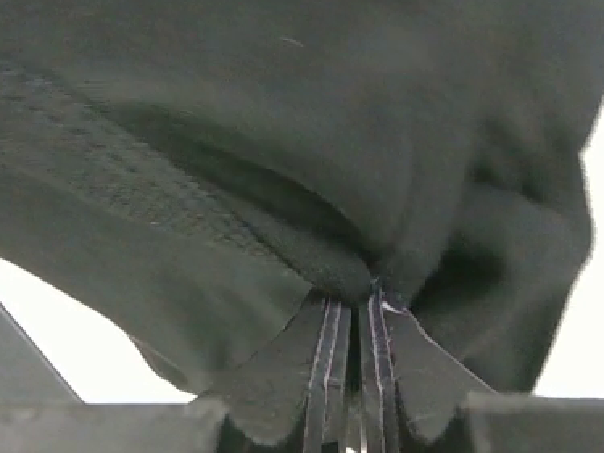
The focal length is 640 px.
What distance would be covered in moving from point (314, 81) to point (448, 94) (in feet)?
0.113

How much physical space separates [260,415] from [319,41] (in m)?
0.093

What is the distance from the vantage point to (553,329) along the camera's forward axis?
21.3 cm

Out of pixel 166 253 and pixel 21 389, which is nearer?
pixel 166 253

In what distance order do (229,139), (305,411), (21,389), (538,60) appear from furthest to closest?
(21,389) → (538,60) → (229,139) → (305,411)

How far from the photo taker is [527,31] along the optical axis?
6.40 inches

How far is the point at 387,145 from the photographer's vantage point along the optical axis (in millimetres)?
143

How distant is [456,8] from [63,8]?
9.1 cm

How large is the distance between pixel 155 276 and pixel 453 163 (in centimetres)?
8.7

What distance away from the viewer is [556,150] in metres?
0.175

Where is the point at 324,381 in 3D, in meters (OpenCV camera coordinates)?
(0.003, 0.021, 0.087)

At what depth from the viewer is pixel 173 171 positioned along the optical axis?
0.143 metres

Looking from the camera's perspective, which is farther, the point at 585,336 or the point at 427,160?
the point at 585,336

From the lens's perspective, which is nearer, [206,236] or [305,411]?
[305,411]

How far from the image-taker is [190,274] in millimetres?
176

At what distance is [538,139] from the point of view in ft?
0.557

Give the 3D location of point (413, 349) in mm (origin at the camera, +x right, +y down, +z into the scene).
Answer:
(17, 19, 98)

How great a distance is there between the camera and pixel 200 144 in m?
0.141

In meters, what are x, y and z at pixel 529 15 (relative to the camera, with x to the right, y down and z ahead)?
(0.060, -0.056, 0.162)

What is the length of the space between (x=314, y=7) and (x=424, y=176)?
0.046 m

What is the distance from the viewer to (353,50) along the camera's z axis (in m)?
0.143

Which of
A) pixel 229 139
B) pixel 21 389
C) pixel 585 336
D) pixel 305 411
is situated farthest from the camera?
pixel 21 389
